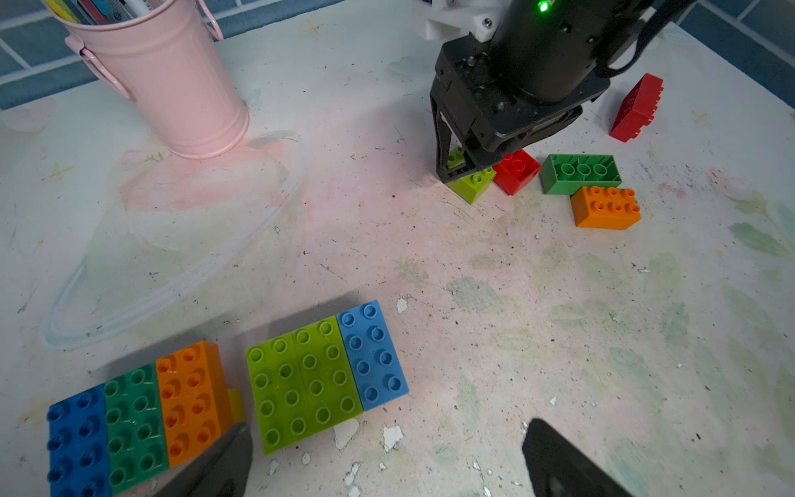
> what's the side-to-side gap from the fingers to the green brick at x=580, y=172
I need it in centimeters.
18.5 to the right
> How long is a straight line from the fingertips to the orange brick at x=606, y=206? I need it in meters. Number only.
0.280
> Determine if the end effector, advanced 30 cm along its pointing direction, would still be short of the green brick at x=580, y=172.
No
